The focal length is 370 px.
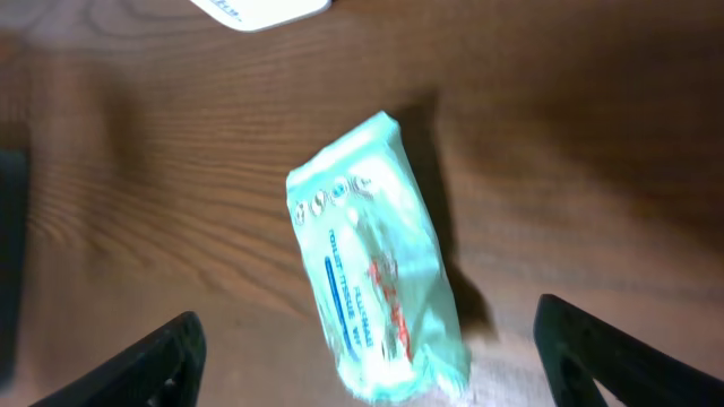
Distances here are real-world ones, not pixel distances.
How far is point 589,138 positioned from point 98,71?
444mm

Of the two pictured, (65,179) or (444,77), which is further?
(65,179)

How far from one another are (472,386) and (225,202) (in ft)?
0.635

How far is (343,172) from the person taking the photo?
171 millimetres

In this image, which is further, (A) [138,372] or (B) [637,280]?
(B) [637,280]

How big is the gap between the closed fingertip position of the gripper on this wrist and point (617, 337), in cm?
5.7

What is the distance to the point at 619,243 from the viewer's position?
13.8 cm

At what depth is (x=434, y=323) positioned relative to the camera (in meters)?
0.152

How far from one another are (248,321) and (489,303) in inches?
6.25

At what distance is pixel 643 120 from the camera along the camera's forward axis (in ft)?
0.446

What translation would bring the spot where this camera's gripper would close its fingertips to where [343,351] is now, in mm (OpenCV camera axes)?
(-7, 31, 68)

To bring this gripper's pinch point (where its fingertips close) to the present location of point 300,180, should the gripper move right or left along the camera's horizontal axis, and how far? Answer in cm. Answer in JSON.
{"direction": "left", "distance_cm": 3.0}

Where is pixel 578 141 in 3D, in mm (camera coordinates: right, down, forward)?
(89, -24, 147)

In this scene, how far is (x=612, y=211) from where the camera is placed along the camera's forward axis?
0.459ft

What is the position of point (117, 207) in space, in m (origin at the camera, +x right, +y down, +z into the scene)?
(-0.230, 0.005, 0.346)

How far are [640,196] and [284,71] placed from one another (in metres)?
0.200

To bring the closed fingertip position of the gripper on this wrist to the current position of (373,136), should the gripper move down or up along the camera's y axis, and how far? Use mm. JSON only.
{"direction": "up", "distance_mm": 65}

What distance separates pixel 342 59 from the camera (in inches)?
8.30

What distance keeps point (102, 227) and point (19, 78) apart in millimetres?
332

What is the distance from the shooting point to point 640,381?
61 mm

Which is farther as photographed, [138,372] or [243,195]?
[243,195]

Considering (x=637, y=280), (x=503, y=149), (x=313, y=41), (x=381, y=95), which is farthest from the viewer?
(x=313, y=41)

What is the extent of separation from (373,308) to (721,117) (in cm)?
14.2

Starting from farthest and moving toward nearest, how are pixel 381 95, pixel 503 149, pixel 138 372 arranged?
pixel 381 95
pixel 503 149
pixel 138 372

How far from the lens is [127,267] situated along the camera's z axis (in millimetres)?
331

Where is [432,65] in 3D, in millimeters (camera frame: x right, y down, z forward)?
(37, -68, 181)

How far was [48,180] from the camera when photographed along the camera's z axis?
0.441 metres
